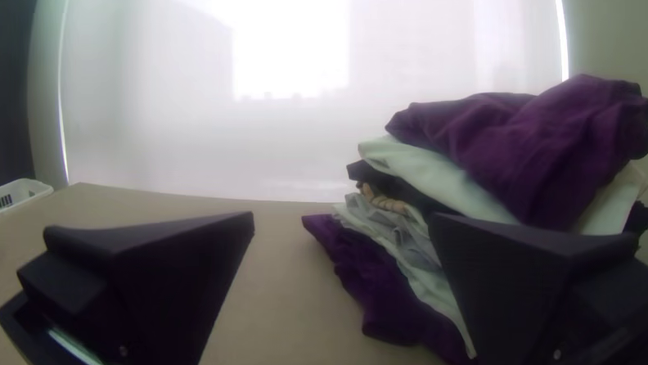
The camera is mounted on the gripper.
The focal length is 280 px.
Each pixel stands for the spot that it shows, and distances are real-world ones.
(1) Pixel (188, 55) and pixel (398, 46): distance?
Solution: 22.1 inches
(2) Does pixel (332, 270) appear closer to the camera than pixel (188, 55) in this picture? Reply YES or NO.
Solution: YES
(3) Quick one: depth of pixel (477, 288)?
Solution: 2.8 inches
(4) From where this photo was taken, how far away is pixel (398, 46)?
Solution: 23.2 inches
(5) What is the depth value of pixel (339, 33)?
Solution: 23.5 inches
